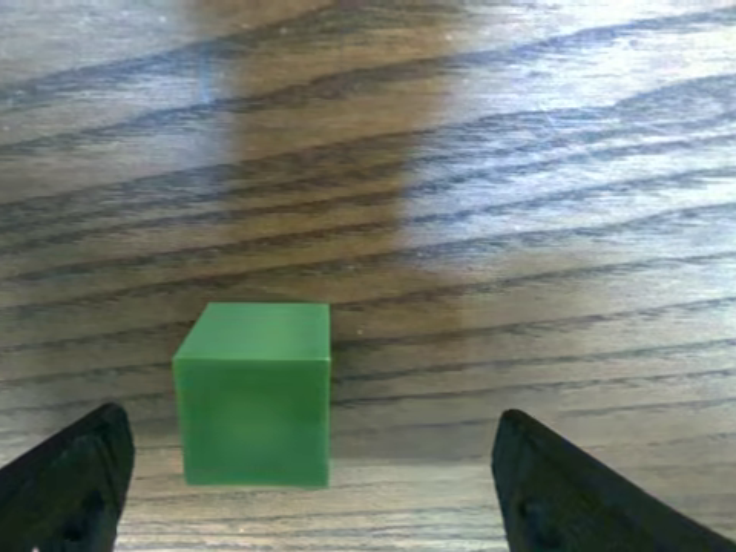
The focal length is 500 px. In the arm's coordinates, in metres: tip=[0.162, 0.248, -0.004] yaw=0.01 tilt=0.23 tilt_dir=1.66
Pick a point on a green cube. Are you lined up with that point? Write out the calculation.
Green cube: pixel (253, 393)
Where the gripper would land: (311, 435)
Error right in the image ≈ -0.010 m
Error up in the image ≈ 0.014 m
Image right, in the arm's axes = (cos(yaw), sin(yaw)) = (cos(0.01), sin(0.01)) = (1.000, 0.010)
Image up, in the arm's axes = (-sin(yaw), cos(yaw)) = (-0.010, 1.000)
Move = error right × image right + error up × image up = -0.010 × (1.000, 0.010) + 0.014 × (-0.010, 1.000) = (-0.010, 0.014) m
New position = tip + move = (0.162, 0.248) + (-0.010, 0.014) = (0.152, 0.262) m
Distance to move = √((-0.010)² + 0.014²) = 0.017 m
Lined up (within 0.02 m)? 0.017 < 0.02, so yes
